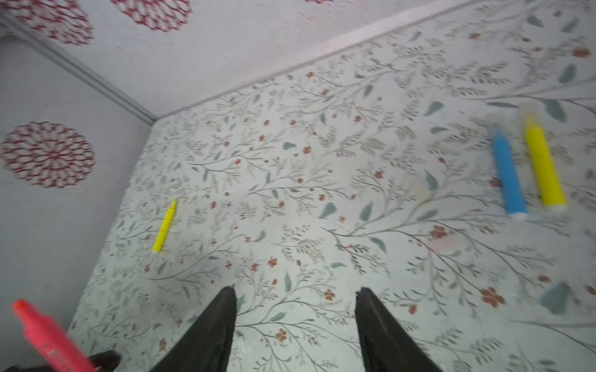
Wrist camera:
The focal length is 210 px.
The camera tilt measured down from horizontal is 56°.
